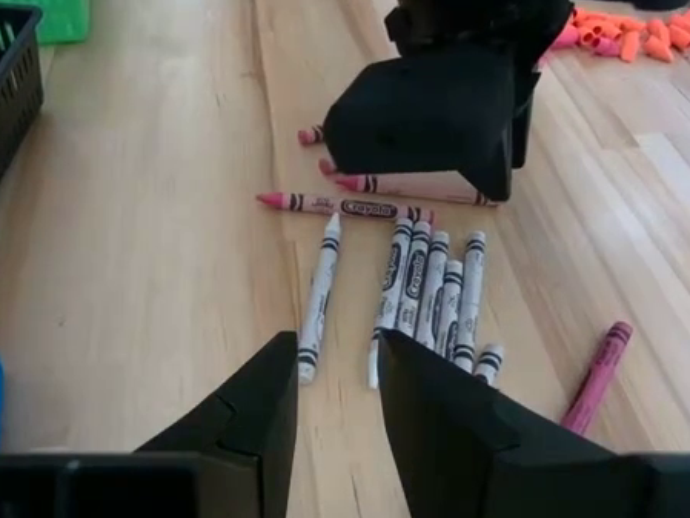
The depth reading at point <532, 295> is 25 cm.
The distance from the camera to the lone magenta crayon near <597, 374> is 22 cm.
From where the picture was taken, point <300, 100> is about 32 cm away.
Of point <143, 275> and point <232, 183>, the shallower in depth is point <143, 275>.
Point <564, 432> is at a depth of 7 cm.
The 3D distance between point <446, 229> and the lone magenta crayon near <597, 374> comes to 10 cm.
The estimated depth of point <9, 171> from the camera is 25 cm.
